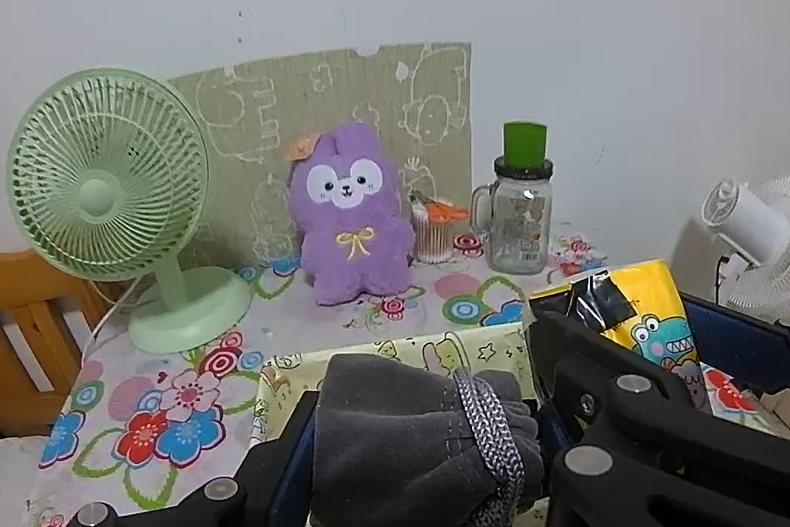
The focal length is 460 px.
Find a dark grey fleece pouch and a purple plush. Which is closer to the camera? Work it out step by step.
Dark grey fleece pouch: pixel (399, 474), depth ≈ 9.3 cm
Purple plush: pixel (359, 243), depth ≈ 51.7 cm
Comparison: 9.3 < 51.7
Closer to the camera: dark grey fleece pouch
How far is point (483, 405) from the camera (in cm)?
10.2
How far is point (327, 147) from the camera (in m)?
0.545
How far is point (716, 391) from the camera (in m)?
0.379
